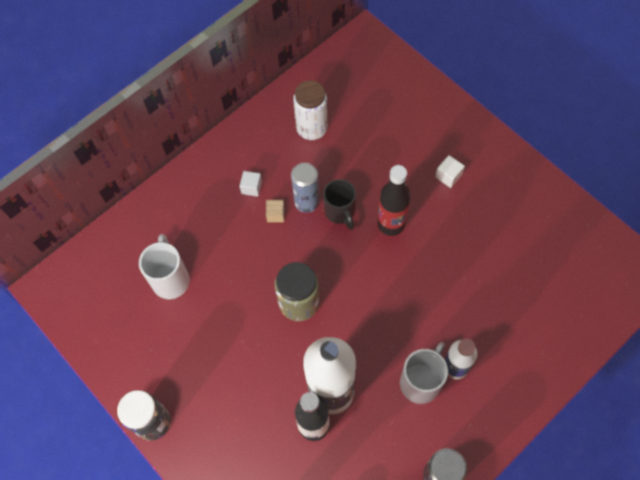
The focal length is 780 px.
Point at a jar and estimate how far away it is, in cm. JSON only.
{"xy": [310, 110], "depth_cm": 165.1}
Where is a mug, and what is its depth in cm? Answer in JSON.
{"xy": [423, 375], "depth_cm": 154.1}
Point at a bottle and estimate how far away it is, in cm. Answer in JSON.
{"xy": [331, 372], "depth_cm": 128.3}
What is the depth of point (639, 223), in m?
2.509
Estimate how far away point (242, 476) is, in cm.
147.9
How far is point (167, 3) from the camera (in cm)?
290.9
